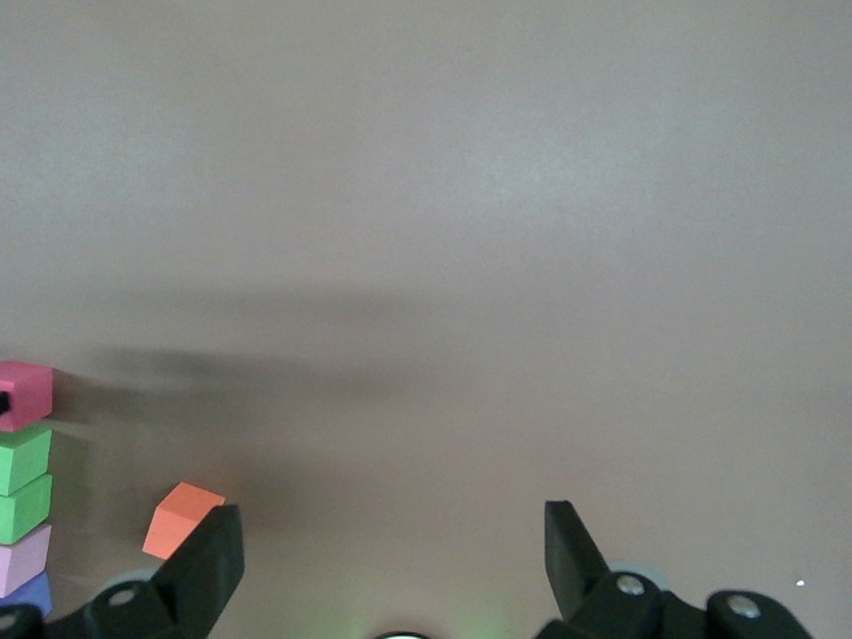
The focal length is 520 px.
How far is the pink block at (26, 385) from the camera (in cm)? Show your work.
Real span ~ 7.3 cm
Opposite edges: (26, 364), (26, 425)
Apparent span = 425 - 364 = 61 px
Depth = focal length * real span / apparent span = 520 * 7.3 / 61 = 62.2 cm
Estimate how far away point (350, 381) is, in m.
0.62
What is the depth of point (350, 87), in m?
0.55
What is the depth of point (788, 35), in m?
0.52
